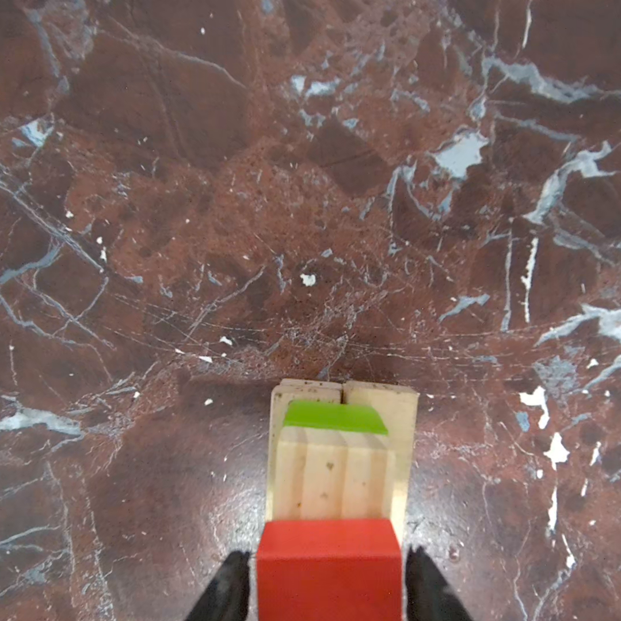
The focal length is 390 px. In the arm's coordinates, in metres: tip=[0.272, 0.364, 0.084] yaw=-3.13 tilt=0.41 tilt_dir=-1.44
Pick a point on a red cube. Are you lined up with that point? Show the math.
Red cube: at (327, 564)
Going straight down, the gripper lands at: (318, 570)
Gap right in the picture ≈ 0.003 m
Gap up in the picture ≈ 0.010 m
Picture right, in the arm's axes = (cos(yaw), sin(yaw)) = (cos(-3.13), sin(-3.13)) = (-1.000, -0.012)
Picture up, in the arm's axes = (-sin(yaw), cos(yaw)) = (0.012, -1.000)
Move = gap right × picture right + gap up × picture up = 0.003 × (-1.000, -0.012) + 0.010 × (0.012, -1.000) = (-0.003, -0.010) m
Goal = tip + move = (0.272, 0.364) + (-0.003, -0.010) = (0.269, 0.354) m
Distance to move = √((-0.003)² + (-0.010)²) = 0.010 m
Lined up (within 0.02 m)? 0.010 < 0.02, so yes
